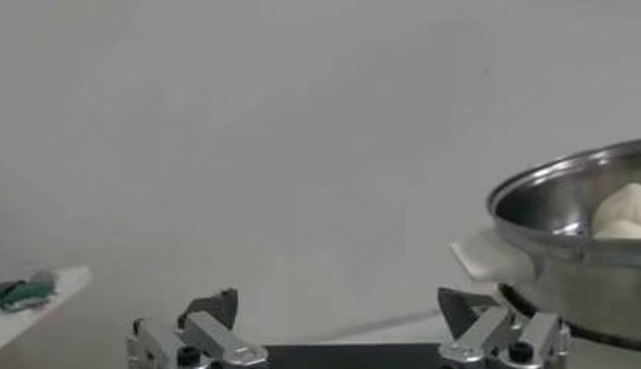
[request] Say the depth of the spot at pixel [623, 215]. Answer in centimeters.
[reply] The spot at pixel [623, 215] sits about 44.5 centimeters away.
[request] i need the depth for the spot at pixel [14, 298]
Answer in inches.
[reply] 20.7 inches from the camera.
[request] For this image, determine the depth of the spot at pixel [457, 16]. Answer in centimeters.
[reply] Depth: 66.2 centimeters.
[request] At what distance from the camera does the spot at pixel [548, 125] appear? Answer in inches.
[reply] 27.0 inches, roughly.
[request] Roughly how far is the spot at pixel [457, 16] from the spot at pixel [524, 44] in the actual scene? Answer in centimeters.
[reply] It comes to 9.8 centimeters.
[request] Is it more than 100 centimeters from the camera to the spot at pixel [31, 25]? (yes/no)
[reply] no
